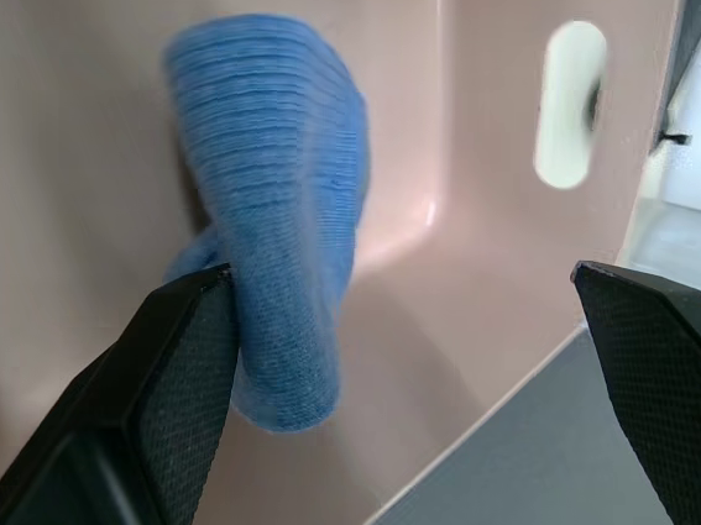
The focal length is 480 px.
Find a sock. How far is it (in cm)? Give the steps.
Location: (286, 206)
Opposite edges: (266, 15), (268, 429)
Size in the image = √((268 − 266)² + (429 − 15)²) = 414 px
Physical size ≈ 8.1 cm
Distance from the camera = focal length × physical size / size in the image = 480 × 8.1 / 414 = 9.4 cm
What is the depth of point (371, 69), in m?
0.194
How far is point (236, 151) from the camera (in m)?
0.088
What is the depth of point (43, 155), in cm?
12.5
